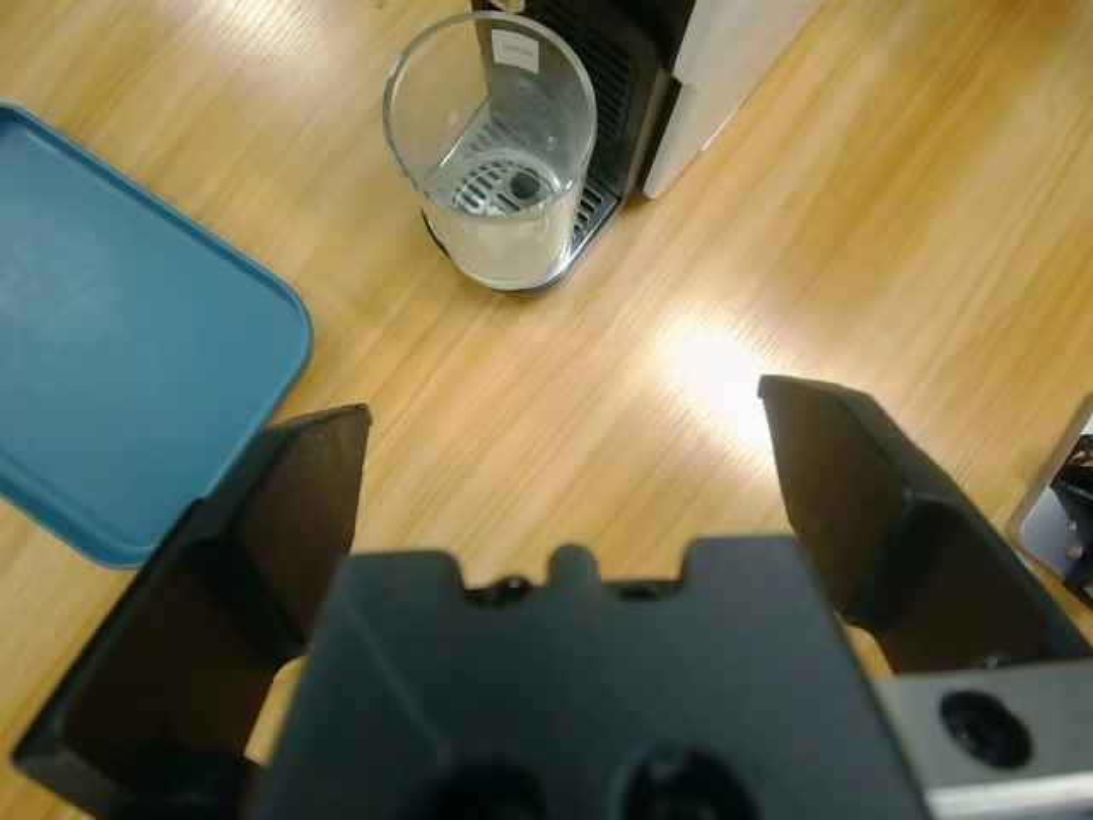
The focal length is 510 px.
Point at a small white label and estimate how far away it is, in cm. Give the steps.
Position in the image: (518, 55)
Edges: (492, 43), (538, 56)
Apparent size = √((538 − 492)² + (56 − 43)²) = 48 px
Real size ≈ 1.7 cm
Distance from the camera = focal length × real size / apparent size = 510 × 1.7 / 48 = 18.1 cm
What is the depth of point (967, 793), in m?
0.041
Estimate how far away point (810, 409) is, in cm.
10.1
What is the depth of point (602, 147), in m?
0.228
